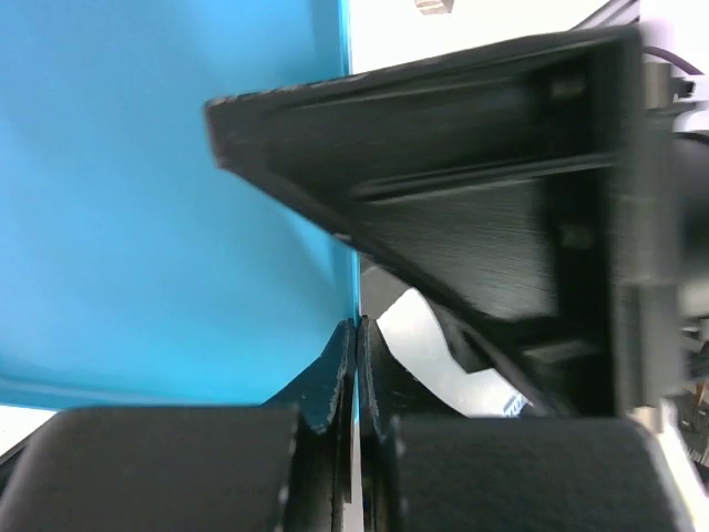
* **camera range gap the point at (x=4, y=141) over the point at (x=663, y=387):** 4.9 cm
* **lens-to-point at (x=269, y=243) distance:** 15.4 cm
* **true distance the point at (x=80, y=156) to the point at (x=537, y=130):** 14.9 cm
